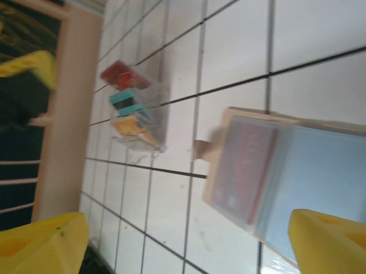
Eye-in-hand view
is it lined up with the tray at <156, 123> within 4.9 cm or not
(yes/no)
No

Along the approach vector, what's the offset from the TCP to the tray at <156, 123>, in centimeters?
24.1 cm

